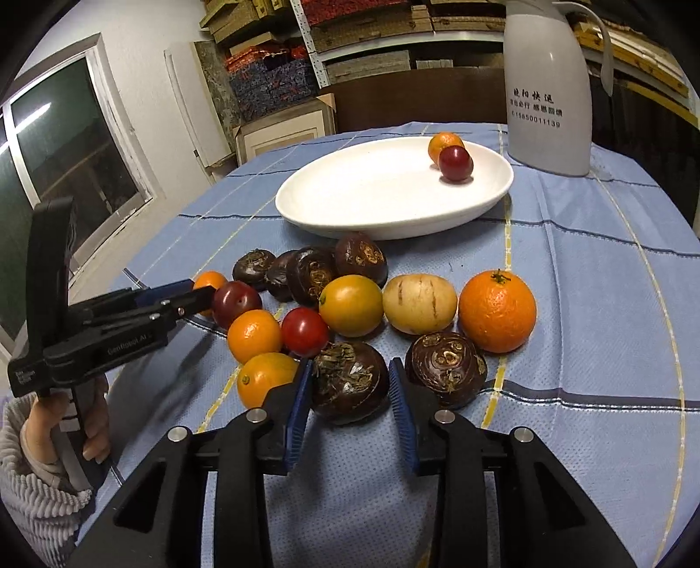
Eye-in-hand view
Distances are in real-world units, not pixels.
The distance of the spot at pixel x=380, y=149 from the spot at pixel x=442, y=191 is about 5.8 inches.
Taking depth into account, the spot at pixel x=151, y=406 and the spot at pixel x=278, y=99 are 60.8 inches apart.
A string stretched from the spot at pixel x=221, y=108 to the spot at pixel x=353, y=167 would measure 56.7 inches.
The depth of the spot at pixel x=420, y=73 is 30.7 inches.
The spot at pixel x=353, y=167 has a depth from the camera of 13.5 inches.
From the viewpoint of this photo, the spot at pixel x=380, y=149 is 13.7 inches away.
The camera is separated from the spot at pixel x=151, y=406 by 6.3 inches.
